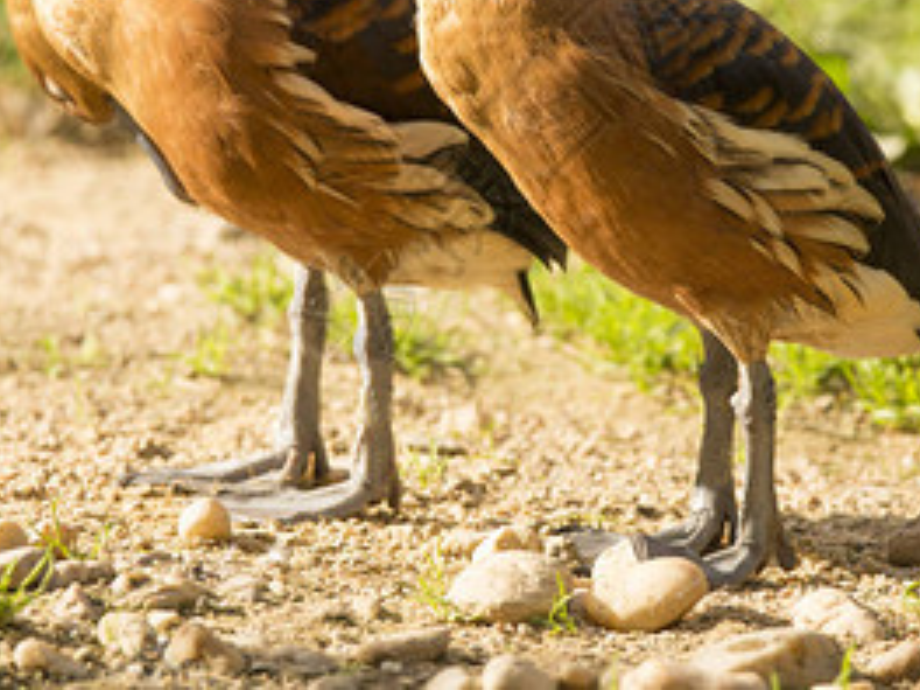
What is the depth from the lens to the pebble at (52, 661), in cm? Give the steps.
Edge pixels: (10, 661), (84, 669)
Real size parallel to the image plane ≈ 11.3 cm
Size in the image = √((84 − 10)² + (669 − 661)²) = 74 px
Focal length ≈ 3870 px
Distance = focal length × real size ÷ size in the image = 3870 × 11.3 ÷ 74 = 591.0 cm
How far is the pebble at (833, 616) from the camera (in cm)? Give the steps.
Edge pixels: (794, 602), (886, 632)
Real size parallel to the image plane ≈ 16.4 cm
Size in the image = √((886 − 794)² + (632 − 602)²) = 97 px
Distance = focal length × real size ÷ size in the image = 3870 × 16.4 ÷ 97 = 654.3 cm
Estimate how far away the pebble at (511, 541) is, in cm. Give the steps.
Edge pixels: (471, 552), (542, 542)
Real size parallel to the image plane ≈ 13.1 cm
Size in the image = √((542 − 471)² + (552 − 542)²) = 72 px
Distance = focal length × real size ÷ size in the image = 3870 × 13.1 ÷ 72 = 704.1 cm
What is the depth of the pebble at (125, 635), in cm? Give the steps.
Edge pixels: (96, 635), (156, 636)
Real size parallel to the image plane ≈ 9.5 cm
Size in the image = √((156 − 96)² + (636 − 635)²) = 60 px
Distance = focal length × real size ÷ size in the image = 3870 × 9.5 ÷ 60 = 612.8 cm
